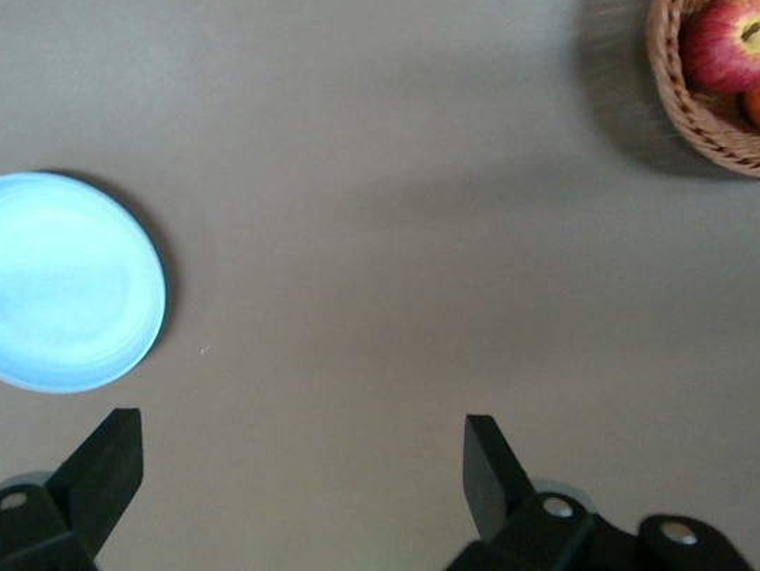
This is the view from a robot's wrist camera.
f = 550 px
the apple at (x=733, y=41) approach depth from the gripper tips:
23.7cm.
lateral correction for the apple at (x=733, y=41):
Right.
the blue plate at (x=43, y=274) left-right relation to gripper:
Left.
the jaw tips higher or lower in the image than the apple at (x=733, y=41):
Lower.
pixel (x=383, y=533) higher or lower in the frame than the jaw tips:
Lower.
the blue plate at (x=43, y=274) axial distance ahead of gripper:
31.4cm.
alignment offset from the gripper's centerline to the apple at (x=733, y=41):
Right by 29.0cm and up by 18.1cm.
